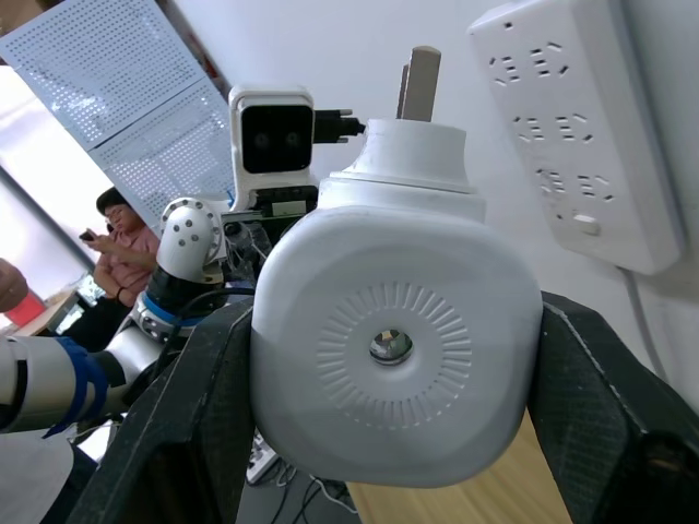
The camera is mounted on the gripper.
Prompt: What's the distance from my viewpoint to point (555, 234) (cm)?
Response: 34.2 cm.

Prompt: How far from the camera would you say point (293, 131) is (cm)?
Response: 25.0 cm.

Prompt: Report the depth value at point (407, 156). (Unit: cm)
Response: 8.4 cm.

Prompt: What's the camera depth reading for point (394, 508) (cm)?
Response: 40.6 cm.

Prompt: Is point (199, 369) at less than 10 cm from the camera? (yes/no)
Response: Yes.

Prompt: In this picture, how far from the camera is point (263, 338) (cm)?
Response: 8.2 cm.

